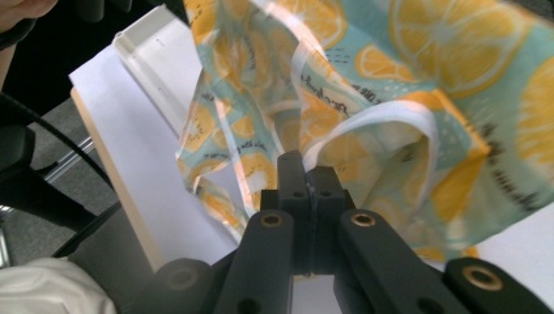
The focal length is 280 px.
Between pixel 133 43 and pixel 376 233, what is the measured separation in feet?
1.993

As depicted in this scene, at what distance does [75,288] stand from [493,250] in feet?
1.743

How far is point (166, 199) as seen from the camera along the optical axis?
385 millimetres

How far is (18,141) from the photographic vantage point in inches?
16.15

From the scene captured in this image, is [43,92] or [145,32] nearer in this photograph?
[145,32]

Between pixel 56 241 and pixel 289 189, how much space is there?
1463mm

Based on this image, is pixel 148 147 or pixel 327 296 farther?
pixel 148 147

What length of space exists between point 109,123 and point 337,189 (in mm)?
498

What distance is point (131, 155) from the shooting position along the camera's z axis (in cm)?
43.5

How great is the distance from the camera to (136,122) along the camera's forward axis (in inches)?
18.20

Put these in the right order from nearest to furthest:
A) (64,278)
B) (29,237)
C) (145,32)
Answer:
(64,278)
(145,32)
(29,237)

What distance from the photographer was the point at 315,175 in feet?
0.313

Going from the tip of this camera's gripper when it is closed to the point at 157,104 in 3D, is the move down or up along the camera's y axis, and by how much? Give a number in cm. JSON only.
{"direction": "up", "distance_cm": 9.6}

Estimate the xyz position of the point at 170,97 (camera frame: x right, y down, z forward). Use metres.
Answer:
(-0.175, -0.100, 0.469)

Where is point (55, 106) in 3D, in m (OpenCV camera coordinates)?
(-1.095, -0.253, 1.397)

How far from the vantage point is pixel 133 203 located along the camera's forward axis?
1.300ft

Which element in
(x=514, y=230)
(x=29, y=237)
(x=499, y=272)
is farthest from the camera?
(x=29, y=237)

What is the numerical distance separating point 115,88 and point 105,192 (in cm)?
91.1

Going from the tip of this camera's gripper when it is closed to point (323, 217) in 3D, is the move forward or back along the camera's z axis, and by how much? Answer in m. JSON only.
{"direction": "back", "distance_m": 0.029}

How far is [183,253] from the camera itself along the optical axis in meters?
0.346

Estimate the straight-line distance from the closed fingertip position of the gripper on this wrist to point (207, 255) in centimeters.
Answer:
26.7

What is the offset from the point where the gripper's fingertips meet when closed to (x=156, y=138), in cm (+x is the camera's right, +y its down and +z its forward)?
(-19.4, -3.8, 32.5)

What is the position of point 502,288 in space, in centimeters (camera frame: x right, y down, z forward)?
(4.2, 2.4, 5.3)

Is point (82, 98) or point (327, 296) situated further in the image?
point (82, 98)

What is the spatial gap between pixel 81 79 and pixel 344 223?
25.28 inches

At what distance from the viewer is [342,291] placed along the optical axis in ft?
0.247

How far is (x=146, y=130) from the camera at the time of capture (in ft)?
1.472
